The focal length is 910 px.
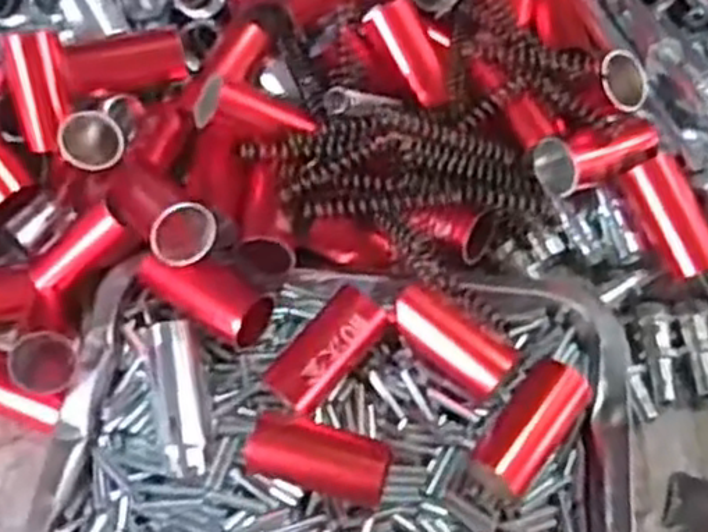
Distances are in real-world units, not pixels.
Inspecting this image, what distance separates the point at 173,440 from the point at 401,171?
0.540ft

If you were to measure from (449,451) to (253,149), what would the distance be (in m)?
0.178

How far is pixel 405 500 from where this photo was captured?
41.9cm

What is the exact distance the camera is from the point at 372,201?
44.7 centimetres

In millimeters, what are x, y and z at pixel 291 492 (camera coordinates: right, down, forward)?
(-29, 104, 422)

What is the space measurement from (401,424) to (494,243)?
11.5cm

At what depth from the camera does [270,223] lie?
0.444 meters

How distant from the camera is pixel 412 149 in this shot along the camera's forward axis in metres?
0.441

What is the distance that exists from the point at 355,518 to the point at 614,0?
0.337 m

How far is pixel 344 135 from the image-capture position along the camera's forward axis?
0.443 metres

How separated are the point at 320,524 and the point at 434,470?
0.058 m

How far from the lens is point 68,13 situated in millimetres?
501

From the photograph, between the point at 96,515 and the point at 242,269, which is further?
the point at 242,269

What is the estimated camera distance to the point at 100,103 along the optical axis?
0.490 meters

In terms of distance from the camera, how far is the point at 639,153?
0.468 meters

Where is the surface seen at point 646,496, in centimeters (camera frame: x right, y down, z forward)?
(13.9, 10.9, 43.0)

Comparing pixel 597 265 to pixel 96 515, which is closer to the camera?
pixel 96 515

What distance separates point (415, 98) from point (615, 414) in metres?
0.194

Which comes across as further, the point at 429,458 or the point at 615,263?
the point at 615,263

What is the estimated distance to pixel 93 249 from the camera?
0.466 meters

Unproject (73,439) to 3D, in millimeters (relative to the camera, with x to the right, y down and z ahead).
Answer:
(-128, 79, 418)
